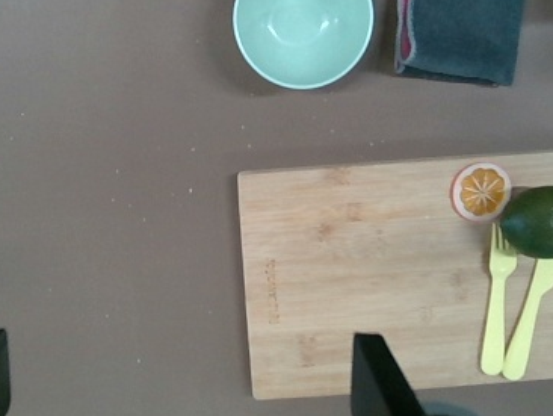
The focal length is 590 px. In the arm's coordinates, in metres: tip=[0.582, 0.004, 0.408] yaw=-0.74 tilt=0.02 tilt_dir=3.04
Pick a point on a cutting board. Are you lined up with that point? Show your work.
Cutting board: at (352, 248)
Spot straight below the gripper: (215, 142)
Gap right in the image ≈ 0.133 m
Gap up in the image ≈ -0.104 m
Image right, in the arm's axes = (cos(yaw), sin(yaw)) = (cos(-0.74), sin(-0.74)) = (0.738, -0.674)
Image up, in the arm's axes = (-sin(yaw), cos(yaw)) = (0.674, 0.738)
Move = gap right × image right + gap up × image up = 0.133 × (0.738, -0.674) + (-0.104) × (0.674, 0.738) = (0.028, -0.166) m
Goal = tip + move = (0.582, 0.004) + (0.028, -0.166) = (0.610, -0.162) m
Distance to move = √(0.028² + (-0.166)²) = 0.168 m
Lined up (within 0.02 m)? 0.168 ≥ 0.02, so no
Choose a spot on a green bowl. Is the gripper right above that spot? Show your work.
Green bowl: at (302, 3)
Spot straight below the gripper: (215, 142)
Gap right in the image ≈ 0.081 m
Gap up in the image ≈ 0.129 m
Image right, in the arm's axes = (cos(yaw), sin(yaw)) = (cos(-0.74), sin(-0.74)) = (0.738, -0.674)
Image up, in the arm's axes = (-sin(yaw), cos(yaw)) = (0.674, 0.738)
Move = gap right × image right + gap up × image up = 0.081 × (0.738, -0.674) + 0.129 × (0.674, 0.738) = (0.147, 0.041) m
Goal = tip + move = (0.582, 0.004) + (0.147, 0.041) = (0.729, 0.045) m
Distance to move = √(0.147² + 0.041²) = 0.153 m
Lined up (within 0.02 m)? 0.153 ≥ 0.02, so no
